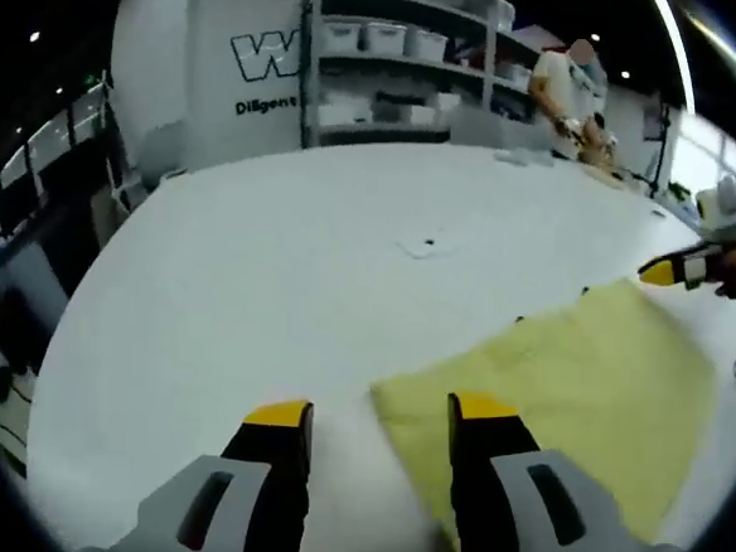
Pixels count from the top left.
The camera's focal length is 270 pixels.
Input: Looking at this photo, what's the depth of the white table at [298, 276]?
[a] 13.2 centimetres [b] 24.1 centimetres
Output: b
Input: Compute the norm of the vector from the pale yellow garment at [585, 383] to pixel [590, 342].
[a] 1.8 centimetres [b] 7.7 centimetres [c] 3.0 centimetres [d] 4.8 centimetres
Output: d
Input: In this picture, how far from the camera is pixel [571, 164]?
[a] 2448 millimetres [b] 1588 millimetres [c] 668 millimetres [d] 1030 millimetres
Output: d
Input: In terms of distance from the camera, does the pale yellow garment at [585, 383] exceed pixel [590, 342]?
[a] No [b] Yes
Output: a
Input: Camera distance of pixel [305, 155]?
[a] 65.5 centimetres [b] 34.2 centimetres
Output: a
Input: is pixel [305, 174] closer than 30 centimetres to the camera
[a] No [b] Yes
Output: a
